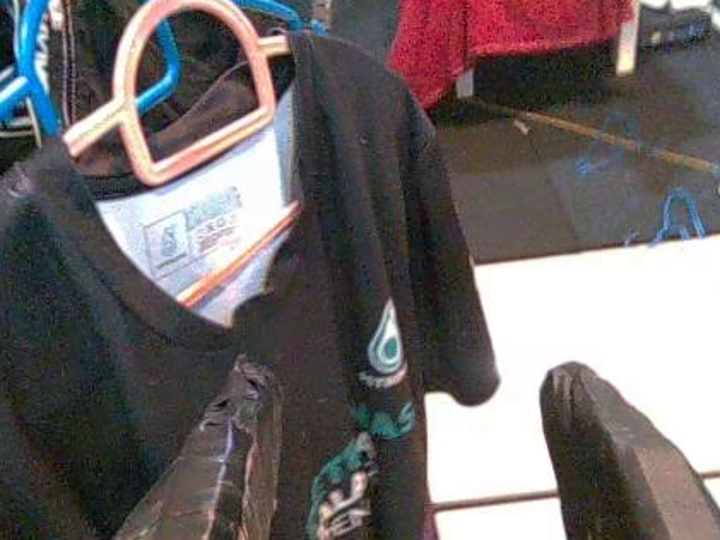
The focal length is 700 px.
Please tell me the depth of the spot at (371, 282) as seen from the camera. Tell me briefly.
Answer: Estimated at 0.400m.
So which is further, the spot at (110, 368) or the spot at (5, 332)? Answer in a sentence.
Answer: The farther one is the spot at (110, 368).
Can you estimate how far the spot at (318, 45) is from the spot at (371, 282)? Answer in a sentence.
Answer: My estimate is 0.131m.
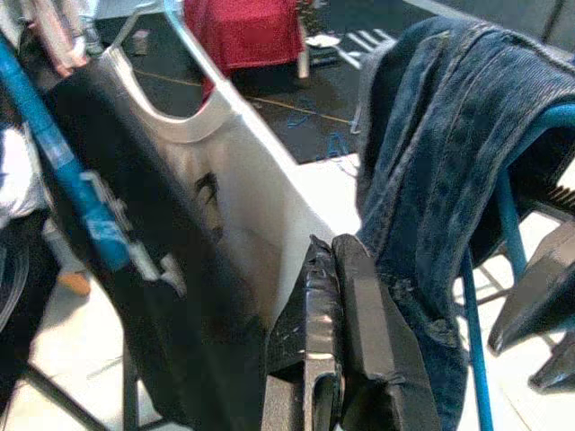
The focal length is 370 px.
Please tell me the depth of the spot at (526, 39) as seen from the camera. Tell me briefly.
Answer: Estimated at 0.159m.
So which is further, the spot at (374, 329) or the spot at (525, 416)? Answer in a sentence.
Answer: The farther one is the spot at (525, 416).
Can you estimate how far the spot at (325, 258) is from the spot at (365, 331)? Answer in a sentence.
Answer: My estimate is 0.025m.
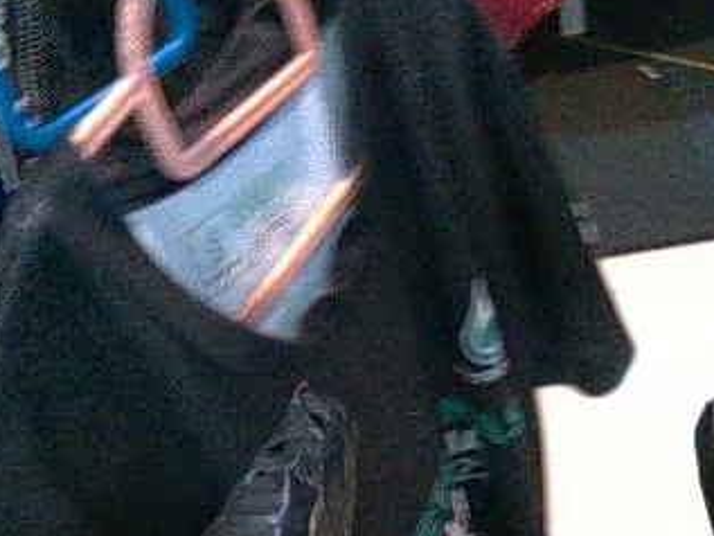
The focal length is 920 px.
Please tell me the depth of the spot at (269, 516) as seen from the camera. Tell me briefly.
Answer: Estimated at 0.080m.
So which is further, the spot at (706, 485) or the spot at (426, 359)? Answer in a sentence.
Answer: The farther one is the spot at (426, 359).
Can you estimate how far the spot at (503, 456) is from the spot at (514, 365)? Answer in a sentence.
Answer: My estimate is 0.048m.
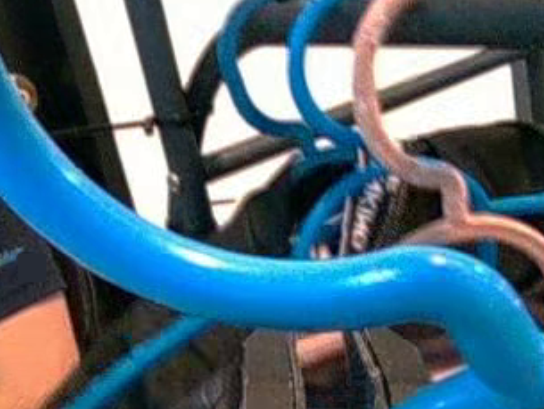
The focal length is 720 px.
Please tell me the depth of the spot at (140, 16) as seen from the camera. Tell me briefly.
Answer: Estimated at 0.457m.
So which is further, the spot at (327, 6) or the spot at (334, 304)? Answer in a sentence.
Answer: The farther one is the spot at (327, 6).
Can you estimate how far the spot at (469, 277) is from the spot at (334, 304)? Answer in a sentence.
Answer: My estimate is 0.011m.
